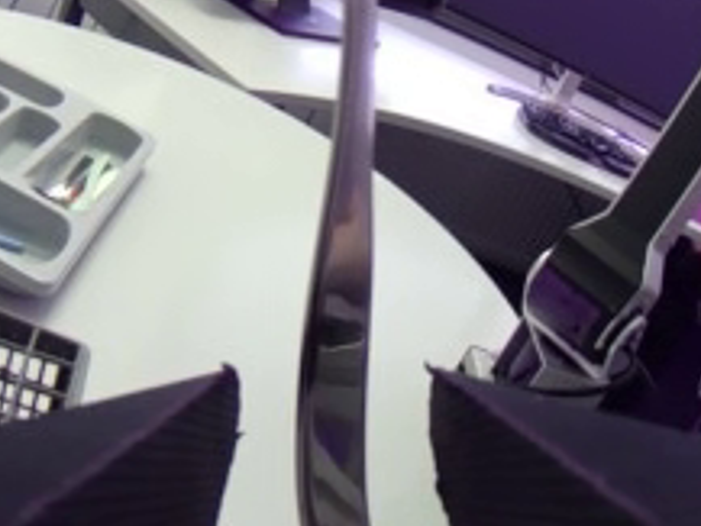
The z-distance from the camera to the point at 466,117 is 146 cm.
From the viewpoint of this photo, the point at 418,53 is 186 cm away.
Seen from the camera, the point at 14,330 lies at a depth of 26 cm.
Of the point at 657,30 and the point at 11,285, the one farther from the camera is the point at 657,30.
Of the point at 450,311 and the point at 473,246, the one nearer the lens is the point at 450,311.
